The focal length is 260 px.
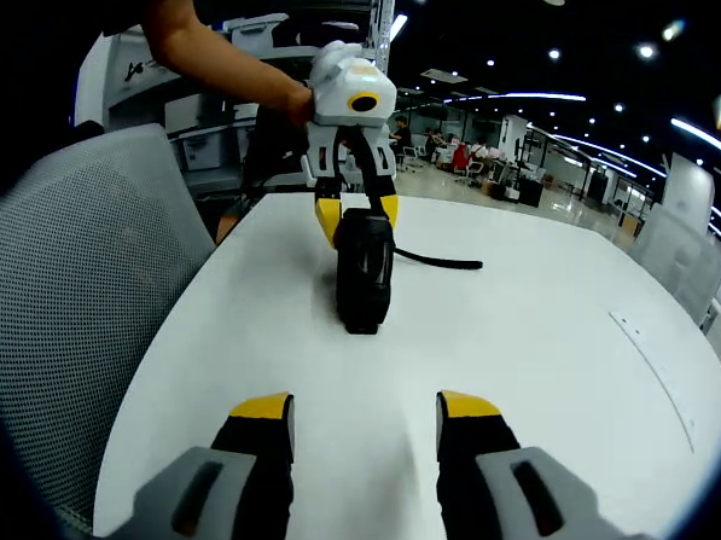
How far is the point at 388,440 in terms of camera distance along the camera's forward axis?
0.430 ft

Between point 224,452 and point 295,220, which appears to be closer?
point 224,452

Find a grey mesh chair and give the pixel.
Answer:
(74, 279)

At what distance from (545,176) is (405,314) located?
6.285 m

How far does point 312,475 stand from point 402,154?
201.91 inches

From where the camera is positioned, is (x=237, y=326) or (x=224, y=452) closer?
(x=224, y=452)

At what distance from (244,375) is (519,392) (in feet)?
0.700

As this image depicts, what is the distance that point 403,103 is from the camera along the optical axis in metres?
5.174

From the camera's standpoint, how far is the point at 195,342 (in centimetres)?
17.9

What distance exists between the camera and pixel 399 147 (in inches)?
178.53

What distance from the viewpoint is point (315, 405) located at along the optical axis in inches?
5.89

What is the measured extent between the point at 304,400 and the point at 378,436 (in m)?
0.054

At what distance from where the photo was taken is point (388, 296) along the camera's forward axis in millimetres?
202

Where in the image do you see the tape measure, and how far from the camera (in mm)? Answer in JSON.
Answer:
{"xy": [362, 272], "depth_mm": 195}

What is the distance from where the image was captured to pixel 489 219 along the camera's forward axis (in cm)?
52.1

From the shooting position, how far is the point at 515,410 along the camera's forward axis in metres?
0.144

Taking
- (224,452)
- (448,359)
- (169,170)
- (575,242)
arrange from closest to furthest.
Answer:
(224,452)
(448,359)
(169,170)
(575,242)

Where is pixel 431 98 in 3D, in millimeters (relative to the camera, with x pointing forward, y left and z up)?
(5015, -1692, 4181)

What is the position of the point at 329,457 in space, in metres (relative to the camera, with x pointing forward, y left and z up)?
(0.119, 0.019, -0.109)
